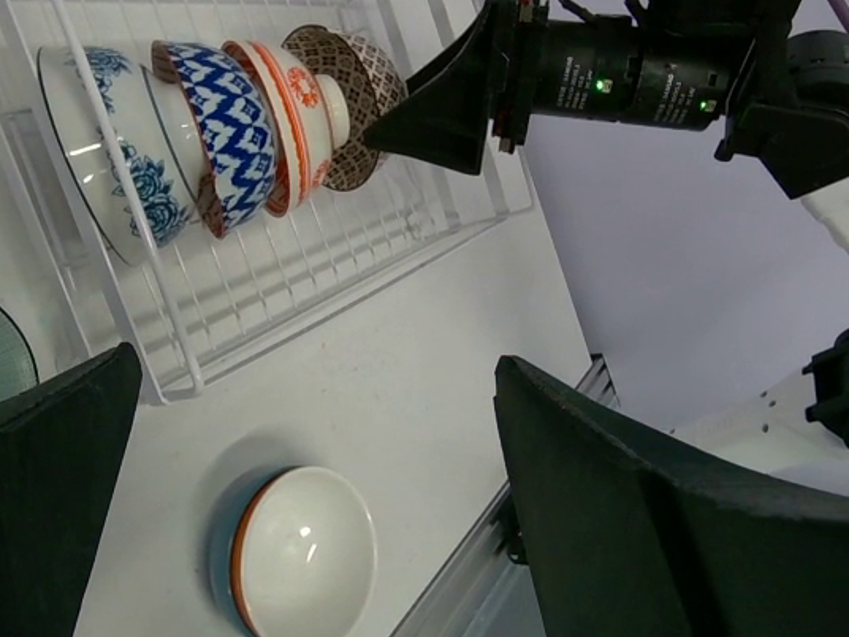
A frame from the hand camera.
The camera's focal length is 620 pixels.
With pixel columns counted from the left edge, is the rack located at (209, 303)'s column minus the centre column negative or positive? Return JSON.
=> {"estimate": "negative"}
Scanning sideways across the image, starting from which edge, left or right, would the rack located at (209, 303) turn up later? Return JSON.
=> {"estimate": "right"}
